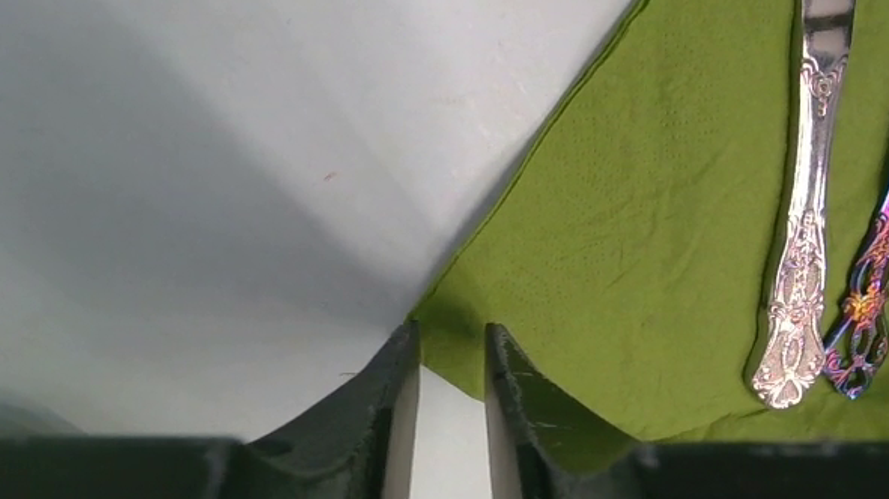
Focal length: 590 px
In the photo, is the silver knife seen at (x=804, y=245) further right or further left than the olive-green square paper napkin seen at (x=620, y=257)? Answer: Right
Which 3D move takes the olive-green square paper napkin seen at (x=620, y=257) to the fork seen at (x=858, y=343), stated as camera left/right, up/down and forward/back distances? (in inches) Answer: Right by 3.3 inches, down by 1.1 inches, forward by 1.1 inches
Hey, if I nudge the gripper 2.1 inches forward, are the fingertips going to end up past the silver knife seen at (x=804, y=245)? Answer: Yes
